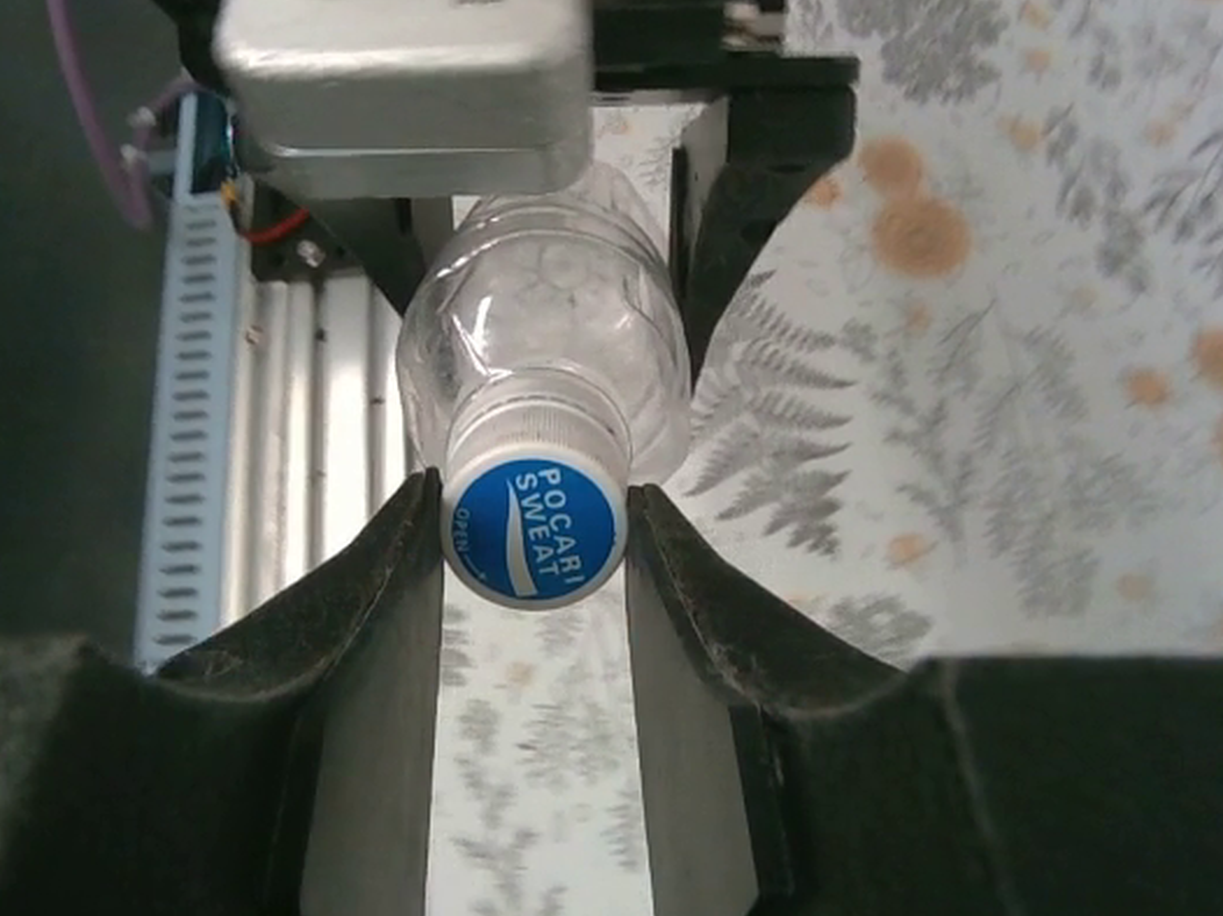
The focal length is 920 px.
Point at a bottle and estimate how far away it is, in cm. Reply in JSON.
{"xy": [542, 368], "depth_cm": 16.2}
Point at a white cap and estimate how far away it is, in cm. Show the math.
Pixel: (538, 445)
Endpoints: (445, 490), (626, 490)
Size in the image = 626 - 445 = 181 px
Physical size ≈ 2.7 cm
Distance from the camera = focal length · physical size / size in the image = 920 · 2.7 / 181 = 13.7 cm
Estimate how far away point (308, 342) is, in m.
0.47
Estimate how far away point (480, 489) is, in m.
0.14
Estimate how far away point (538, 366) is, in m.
0.16
